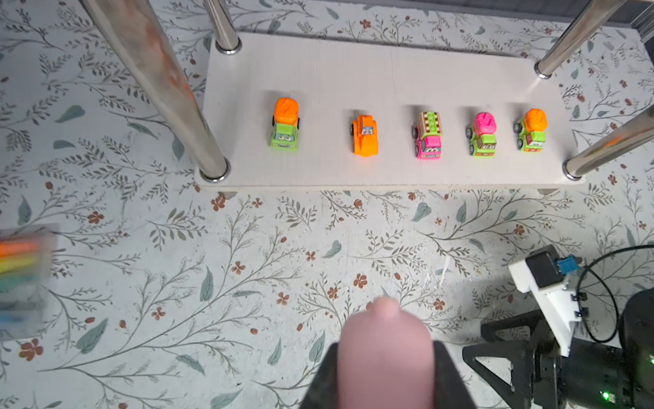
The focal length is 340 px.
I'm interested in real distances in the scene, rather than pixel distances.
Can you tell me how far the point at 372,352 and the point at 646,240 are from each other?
2.051ft

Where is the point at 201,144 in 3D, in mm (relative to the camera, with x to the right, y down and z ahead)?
(-109, -52, 323)

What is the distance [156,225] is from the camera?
44.0 cm

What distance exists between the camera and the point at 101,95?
18.98 inches

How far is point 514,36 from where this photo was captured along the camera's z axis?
1.850 feet

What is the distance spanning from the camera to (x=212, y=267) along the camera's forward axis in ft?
1.408

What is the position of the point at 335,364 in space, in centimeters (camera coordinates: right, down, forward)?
(0.3, 3.6, 8.8)

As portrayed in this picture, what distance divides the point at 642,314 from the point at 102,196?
0.554 m

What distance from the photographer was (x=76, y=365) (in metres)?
0.399

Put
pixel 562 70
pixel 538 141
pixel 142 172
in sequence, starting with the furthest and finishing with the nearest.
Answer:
pixel 562 70 > pixel 142 172 > pixel 538 141

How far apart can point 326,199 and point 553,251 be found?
0.901ft

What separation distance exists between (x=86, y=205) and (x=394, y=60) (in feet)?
1.341

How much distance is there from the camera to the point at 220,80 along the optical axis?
0.425 m

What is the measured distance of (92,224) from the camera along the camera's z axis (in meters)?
0.437

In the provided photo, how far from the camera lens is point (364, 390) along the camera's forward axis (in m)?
0.080

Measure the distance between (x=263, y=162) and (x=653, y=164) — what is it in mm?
652

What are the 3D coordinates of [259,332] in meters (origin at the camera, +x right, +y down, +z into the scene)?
(-0.071, 0.131, 0.412)

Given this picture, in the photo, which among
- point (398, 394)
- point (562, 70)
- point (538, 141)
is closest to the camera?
point (398, 394)

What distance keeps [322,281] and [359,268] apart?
0.049 meters

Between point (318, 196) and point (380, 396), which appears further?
point (318, 196)

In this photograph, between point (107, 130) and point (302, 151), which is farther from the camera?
point (107, 130)

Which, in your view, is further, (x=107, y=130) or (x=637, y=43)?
(x=637, y=43)

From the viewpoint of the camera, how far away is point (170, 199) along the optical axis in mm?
448
